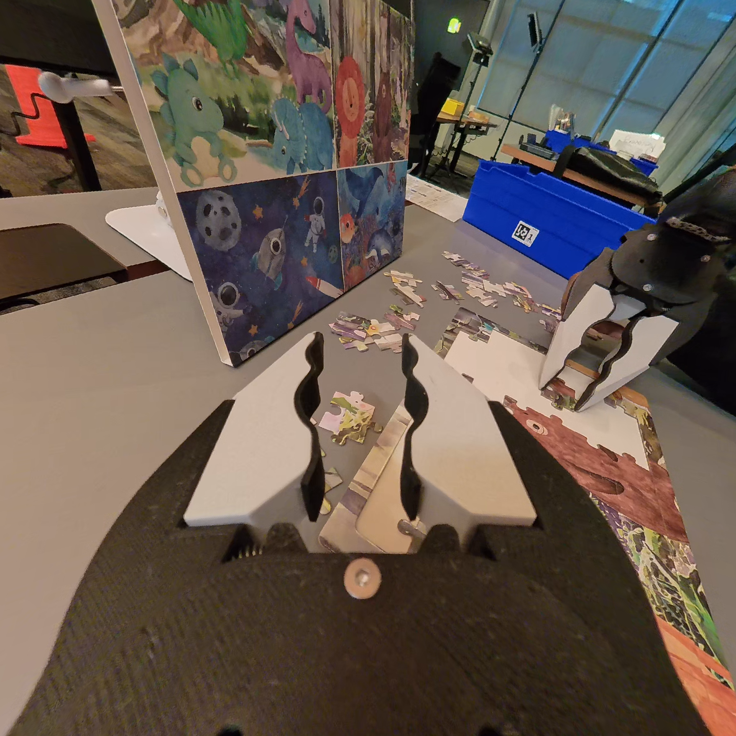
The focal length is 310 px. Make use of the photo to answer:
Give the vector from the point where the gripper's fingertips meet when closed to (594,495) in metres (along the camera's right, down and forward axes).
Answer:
(0.163, 0.106, 0.069)

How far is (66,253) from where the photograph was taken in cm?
26.5

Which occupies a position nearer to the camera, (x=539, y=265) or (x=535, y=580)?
(x=535, y=580)

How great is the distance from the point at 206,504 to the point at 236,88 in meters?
0.212

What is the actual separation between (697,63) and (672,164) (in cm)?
114.3

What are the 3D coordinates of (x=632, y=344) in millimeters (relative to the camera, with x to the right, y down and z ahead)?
(224, -20, 262)

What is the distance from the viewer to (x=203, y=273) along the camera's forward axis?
0.590 ft

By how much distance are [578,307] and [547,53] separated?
6.610 metres

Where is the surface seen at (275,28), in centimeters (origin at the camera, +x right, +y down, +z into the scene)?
(-5.3, -19.6, 17.8)

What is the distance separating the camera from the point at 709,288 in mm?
243

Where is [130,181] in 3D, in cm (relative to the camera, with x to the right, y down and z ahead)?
(-147.2, -115.2, 191.1)

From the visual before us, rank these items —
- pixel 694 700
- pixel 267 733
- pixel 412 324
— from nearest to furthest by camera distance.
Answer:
1. pixel 267 733
2. pixel 694 700
3. pixel 412 324

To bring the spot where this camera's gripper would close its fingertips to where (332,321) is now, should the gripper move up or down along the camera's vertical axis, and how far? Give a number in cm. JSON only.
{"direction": "up", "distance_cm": 3.0}

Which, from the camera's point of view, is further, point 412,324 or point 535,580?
point 412,324

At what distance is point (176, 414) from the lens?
0.188 metres

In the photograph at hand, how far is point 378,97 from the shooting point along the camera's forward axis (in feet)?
0.932

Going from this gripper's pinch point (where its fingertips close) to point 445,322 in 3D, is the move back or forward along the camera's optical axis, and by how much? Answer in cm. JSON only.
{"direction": "forward", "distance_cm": 18.6}

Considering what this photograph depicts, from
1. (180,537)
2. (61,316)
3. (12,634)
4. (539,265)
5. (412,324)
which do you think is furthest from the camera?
(539,265)

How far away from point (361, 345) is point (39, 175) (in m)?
2.535

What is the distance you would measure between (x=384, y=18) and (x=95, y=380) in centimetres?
35.6

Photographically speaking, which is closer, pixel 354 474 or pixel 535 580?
pixel 535 580

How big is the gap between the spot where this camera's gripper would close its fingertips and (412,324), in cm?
17.6

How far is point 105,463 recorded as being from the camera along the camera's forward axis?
0.159 m

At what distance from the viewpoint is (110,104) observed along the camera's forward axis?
291.8 centimetres

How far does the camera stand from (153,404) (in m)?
0.189

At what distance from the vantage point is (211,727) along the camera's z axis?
37 millimetres

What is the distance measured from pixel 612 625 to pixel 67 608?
179mm
